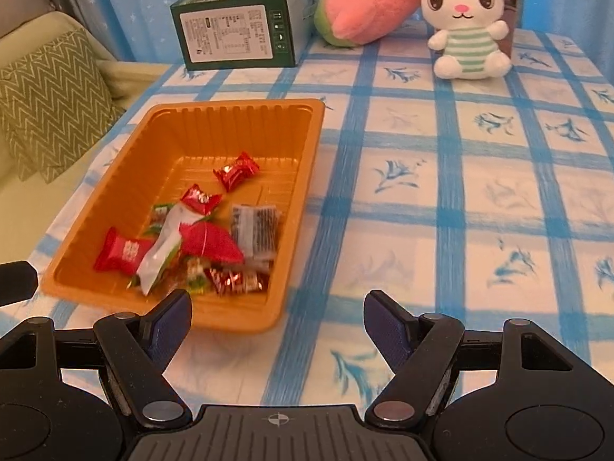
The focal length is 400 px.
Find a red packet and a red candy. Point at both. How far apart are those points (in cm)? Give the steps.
Red packet: pixel (198, 201), depth ≈ 40.5 cm
Red candy: pixel (245, 167), depth ≈ 43.2 cm
Difference across the image ≈ 5.9 cm
Depth difference = 43.2 − 40.5 = 2.7 cm
Straight-line distance = √(difference across the image² + depth difference²) = √(5.9² + 2.7²) = 6.5 cm
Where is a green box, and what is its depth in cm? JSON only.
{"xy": [251, 15], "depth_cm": 56.8}
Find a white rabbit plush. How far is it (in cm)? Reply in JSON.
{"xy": [461, 6], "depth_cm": 45.3}
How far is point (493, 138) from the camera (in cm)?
42.4
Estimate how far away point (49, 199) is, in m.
1.047
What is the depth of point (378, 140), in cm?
45.5
